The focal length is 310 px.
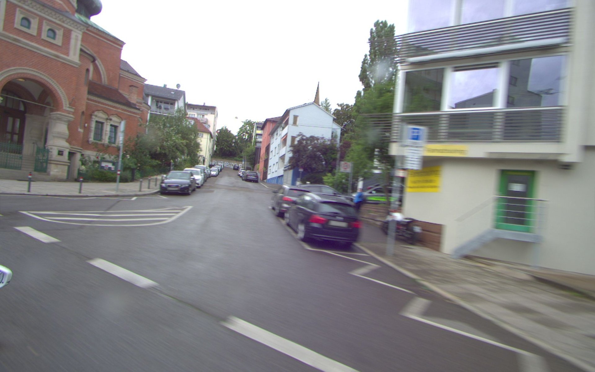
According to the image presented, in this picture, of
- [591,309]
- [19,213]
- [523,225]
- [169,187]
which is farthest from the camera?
[169,187]

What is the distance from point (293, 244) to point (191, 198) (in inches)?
430

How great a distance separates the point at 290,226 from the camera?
1191cm

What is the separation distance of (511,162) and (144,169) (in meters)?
25.9

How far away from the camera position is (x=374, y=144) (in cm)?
1574

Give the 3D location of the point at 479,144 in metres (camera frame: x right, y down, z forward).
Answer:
(5.67, -1.50, 9.59)

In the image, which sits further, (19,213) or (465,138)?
(465,138)

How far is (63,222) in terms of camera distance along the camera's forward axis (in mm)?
7421

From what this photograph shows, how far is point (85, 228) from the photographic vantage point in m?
7.13

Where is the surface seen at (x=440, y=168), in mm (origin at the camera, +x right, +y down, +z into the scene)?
(4906, -847, 10563)

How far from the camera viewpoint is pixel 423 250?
10107mm

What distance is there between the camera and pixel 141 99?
3326 cm

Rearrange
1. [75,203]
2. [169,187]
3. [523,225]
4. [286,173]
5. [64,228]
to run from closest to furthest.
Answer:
[64,228] → [523,225] → [75,203] → [169,187] → [286,173]

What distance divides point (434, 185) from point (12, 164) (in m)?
23.9

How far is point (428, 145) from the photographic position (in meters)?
10.3

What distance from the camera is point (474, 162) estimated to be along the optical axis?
9.91m

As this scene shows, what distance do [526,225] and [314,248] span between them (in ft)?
26.2

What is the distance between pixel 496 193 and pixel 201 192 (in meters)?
17.5

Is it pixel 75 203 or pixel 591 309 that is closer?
pixel 591 309

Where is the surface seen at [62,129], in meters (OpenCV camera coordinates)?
(-15.69, -4.16, 20.31)

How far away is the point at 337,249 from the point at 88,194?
12.3 m

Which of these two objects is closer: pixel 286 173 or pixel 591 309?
pixel 591 309

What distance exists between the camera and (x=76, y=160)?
909 inches
